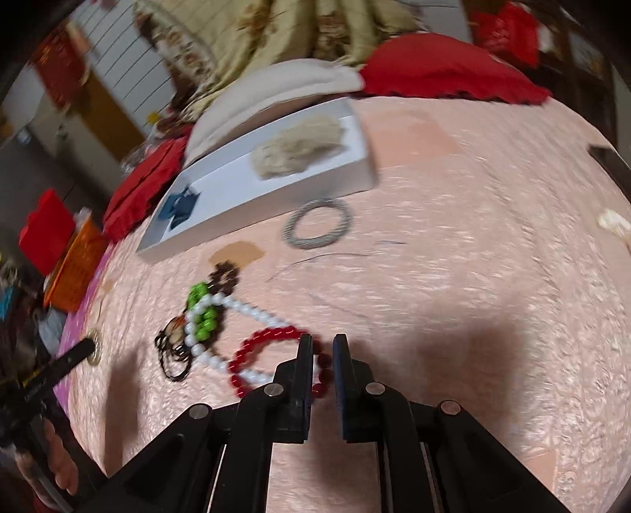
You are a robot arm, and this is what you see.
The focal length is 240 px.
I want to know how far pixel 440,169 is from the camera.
18.8 centimetres
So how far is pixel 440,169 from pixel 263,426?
23.2 centimetres
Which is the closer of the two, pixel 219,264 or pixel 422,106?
pixel 219,264
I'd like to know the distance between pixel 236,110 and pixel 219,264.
35.2 centimetres
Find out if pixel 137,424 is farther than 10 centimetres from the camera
yes
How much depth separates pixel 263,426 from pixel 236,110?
30.6 centimetres
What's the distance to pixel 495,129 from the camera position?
19.2 centimetres
